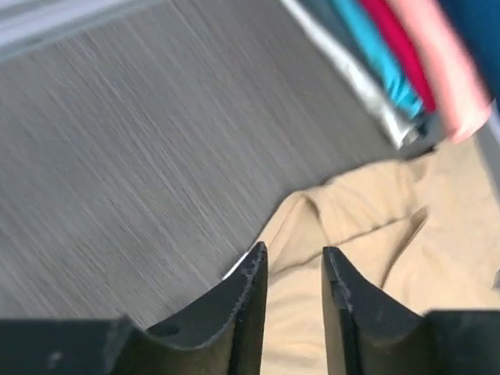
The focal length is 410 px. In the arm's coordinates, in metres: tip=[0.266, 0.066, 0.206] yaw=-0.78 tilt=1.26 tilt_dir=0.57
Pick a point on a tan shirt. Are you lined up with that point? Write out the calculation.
Tan shirt: at (421, 226)
Going straight down, the gripper lands at: (154, 298)
Error right in the picture ≈ 0.283 m
Error up in the picture ≈ 0.095 m
Picture right, in the arm's axes = (cos(yaw), sin(yaw)) = (cos(-0.78), sin(-0.78)) = (0.711, -0.703)
Picture up, in the arm's axes = (-sin(yaw), cos(yaw)) = (0.703, 0.711)
Move = error right × picture right + error up × picture up = 0.283 × (0.711, -0.703) + 0.095 × (0.703, 0.711) = (0.268, -0.131) m
New position = tip + move = (0.266, 0.066) + (0.268, -0.131) = (0.534, -0.065) m
Distance to move = √(0.268² + (-0.131)²) = 0.298 m
Lined up (within 0.02 m)? 0.298 ≥ 0.02, so no
